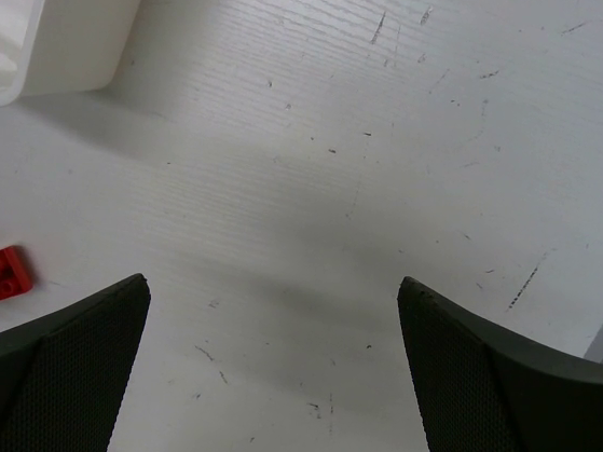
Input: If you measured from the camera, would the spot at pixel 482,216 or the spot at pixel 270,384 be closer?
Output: the spot at pixel 482,216
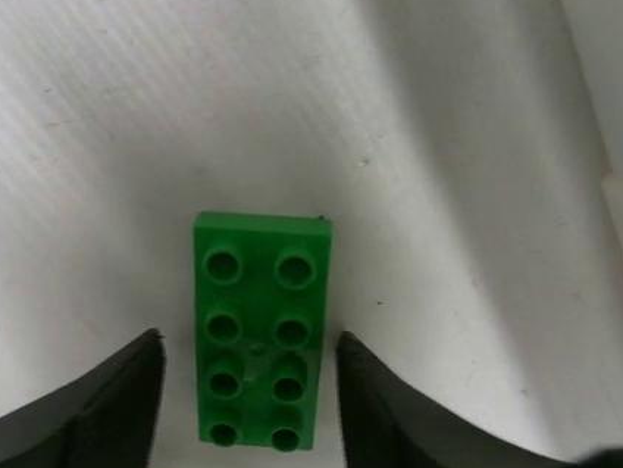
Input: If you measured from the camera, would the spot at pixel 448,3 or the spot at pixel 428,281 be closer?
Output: the spot at pixel 448,3
